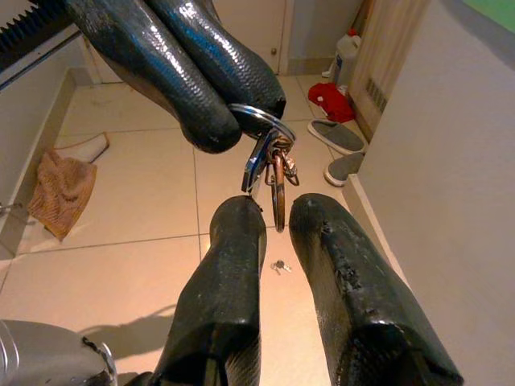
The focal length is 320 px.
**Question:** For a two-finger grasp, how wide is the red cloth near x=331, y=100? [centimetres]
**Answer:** Approximately 10.0 centimetres.

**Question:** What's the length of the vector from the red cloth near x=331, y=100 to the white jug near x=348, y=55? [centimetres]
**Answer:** Approximately 18.0 centimetres.

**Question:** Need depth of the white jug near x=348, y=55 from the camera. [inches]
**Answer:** Approximately 48.2 inches.

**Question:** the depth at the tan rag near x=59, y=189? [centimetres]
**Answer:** Approximately 104.5 centimetres.

